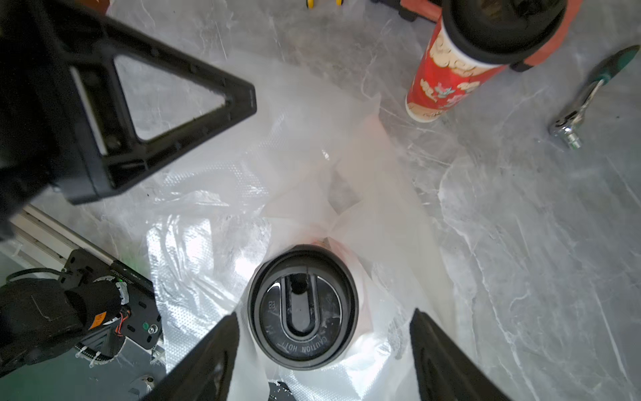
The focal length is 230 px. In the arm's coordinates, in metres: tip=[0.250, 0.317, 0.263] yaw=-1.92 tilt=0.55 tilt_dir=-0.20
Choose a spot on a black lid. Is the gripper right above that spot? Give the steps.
Black lid: at (499, 31)
Spot straight below the gripper: (335, 249)
Offset right in the picture ~ 0.126 m
Offset up in the picture ~ 0.172 m
Picture right, in the arm's axes = (cos(yaw), sin(yaw)) = (cos(-1.92), sin(-1.92)) = (-0.342, -0.940)
Picture up, in the arm's axes = (-sin(yaw), cos(yaw)) = (0.940, -0.342)
Move = offset right * picture right + offset up * picture up = 0.126 * (-0.342, -0.940) + 0.172 * (0.940, -0.342) = (0.119, -0.177) m
Goal = tip + move = (0.250, 0.317) + (0.119, -0.177) = (0.369, 0.140) m
Length of the move = sqrt(0.119**2 + (-0.177)**2) = 0.213 m
Lined up (within 0.02 m)? 0.213 >= 0.02, so no
